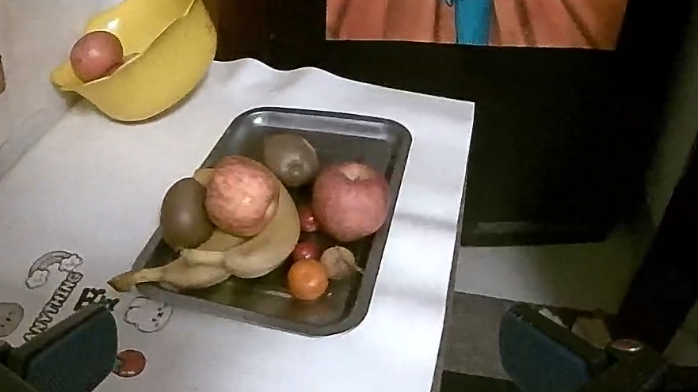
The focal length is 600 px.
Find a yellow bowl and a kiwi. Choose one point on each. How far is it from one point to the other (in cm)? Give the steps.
Yellow bowl: at (158, 78), depth ≈ 62.3 cm
Kiwi: at (290, 156), depth ≈ 57.4 cm
Offset across the image ≈ 16.8 cm
Depth offset = 62.3 − 57.4 = 4.9 cm
Distance = √(offset across the image² + depth offset²) = √(16.8² + 4.9²) = 17.5 cm
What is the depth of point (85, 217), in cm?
56.3
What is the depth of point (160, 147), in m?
0.658
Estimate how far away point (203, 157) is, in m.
0.645
